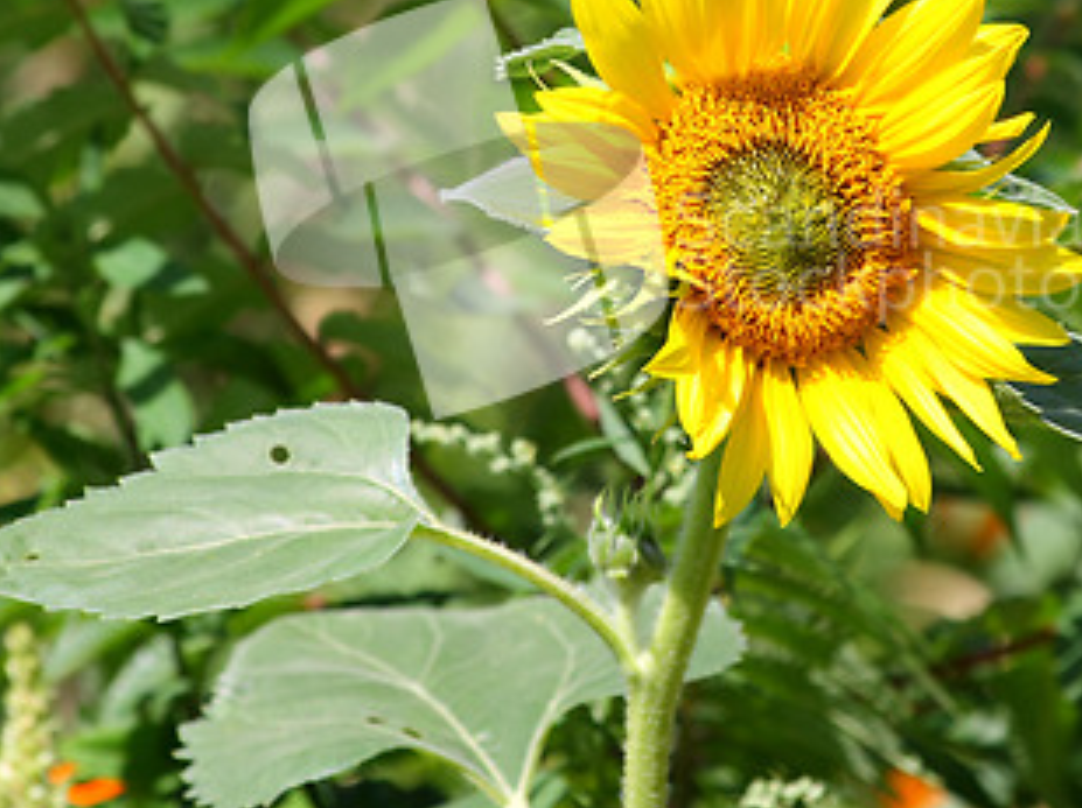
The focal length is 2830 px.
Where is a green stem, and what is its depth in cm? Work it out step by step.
Pixel: (537, 582)
Endpoints: (418, 526), (639, 659)
Size in pixels = sqrt((639 - 418)^2 + (659 - 526)^2) = 258 px
Actual size ≈ 4.6 cm
Depth = focal length * actual size / size in pixels = 2830 * 4.6 / 258 = 50.5 cm
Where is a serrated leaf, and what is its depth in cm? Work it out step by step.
Pixel: (407, 697)
Endpoints: (183, 732), (737, 641)
Size in pixels = sqrt((737 - 183)^2 + (732 - 641)^2) = 561 px
Actual size ≈ 11.4 cm
Depth = focal length * actual size / size in pixels = 2830 * 11.4 / 561 = 57.5 cm
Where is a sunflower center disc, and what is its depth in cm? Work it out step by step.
Pixel: (782, 215)
Endpoints: (716, 85), (849, 344)
Size in pixels = sqrt((849 - 716)^2 + (344 - 85)^2) = 291 px
Actual size ≈ 5.2 cm
Depth = focal length * actual size / size in pixels = 2830 * 5.2 / 291 = 50.6 cm
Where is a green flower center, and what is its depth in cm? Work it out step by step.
Pixel: (782, 222)
Endpoints: (730, 159), (831, 285)
Size in pixels = sqrt((831 - 730)^2 + (285 - 159)^2) = 161 px
Actual size ≈ 2.9 cm
Depth = focal length * actual size / size in pixels = 2830 * 2.9 / 161 = 51.0 cm
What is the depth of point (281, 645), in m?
0.595
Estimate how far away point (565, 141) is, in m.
0.498
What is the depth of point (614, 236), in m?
0.497
